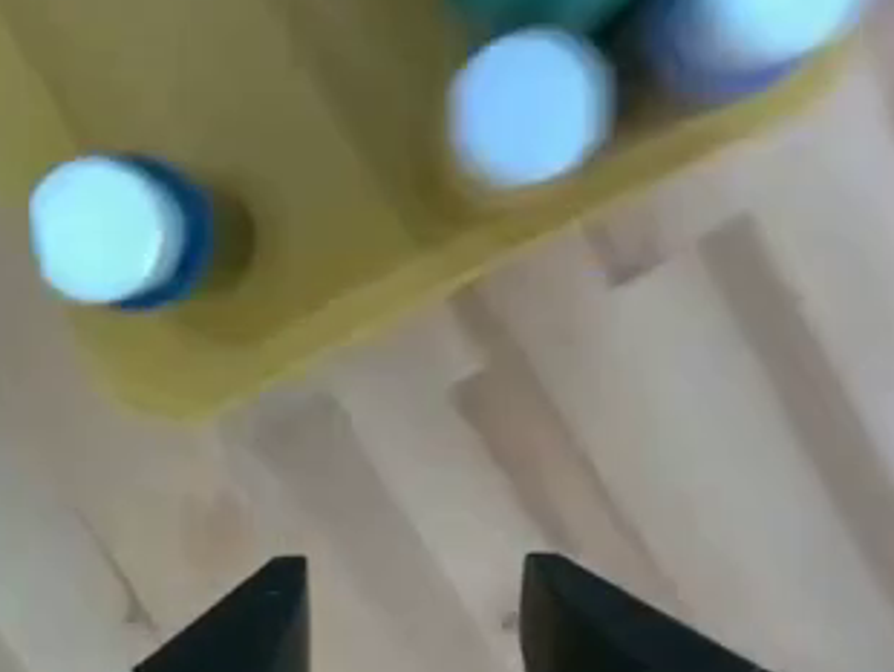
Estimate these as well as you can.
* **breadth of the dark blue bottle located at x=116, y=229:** 29 mm.
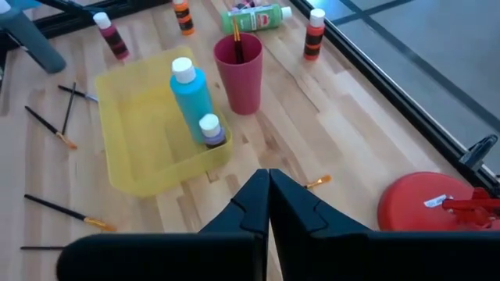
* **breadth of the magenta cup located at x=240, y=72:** 66 mm.
